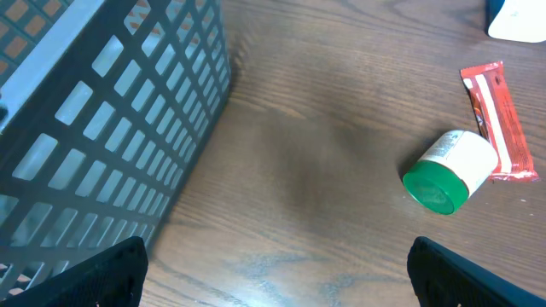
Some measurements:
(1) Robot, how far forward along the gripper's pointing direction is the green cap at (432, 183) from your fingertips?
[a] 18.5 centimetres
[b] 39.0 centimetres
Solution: a
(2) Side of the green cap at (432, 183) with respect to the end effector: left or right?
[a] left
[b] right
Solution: b
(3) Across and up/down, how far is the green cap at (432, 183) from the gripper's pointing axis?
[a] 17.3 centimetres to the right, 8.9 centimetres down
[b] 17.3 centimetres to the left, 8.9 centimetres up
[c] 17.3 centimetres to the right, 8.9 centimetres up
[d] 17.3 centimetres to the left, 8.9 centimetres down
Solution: a
